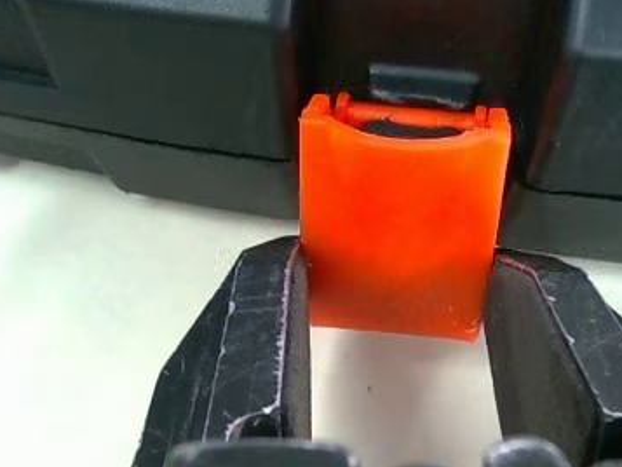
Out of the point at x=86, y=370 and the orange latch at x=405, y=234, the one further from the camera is the point at x=86, y=370.
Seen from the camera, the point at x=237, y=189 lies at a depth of 4.9 inches.
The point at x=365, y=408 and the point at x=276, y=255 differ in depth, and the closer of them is the point at x=276, y=255.
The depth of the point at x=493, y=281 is 3.8 inches.
